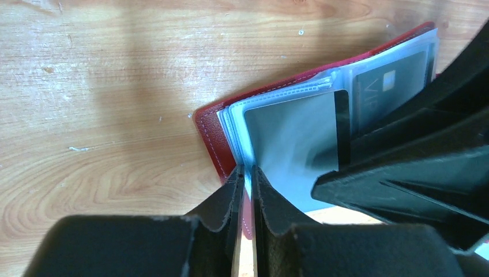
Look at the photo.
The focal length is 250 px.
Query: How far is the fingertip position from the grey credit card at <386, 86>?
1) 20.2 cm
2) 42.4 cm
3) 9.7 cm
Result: 3) 9.7 cm
